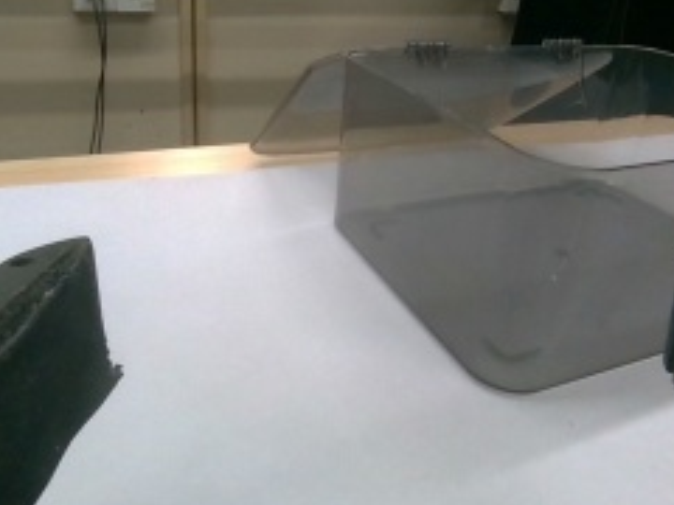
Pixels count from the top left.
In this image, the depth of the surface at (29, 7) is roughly 1208 millimeters.
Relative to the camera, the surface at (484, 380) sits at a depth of 244 millimeters.
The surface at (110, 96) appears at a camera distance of 1374 millimeters.
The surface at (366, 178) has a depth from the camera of 301 millimeters.
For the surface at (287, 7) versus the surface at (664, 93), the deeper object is the surface at (287, 7).
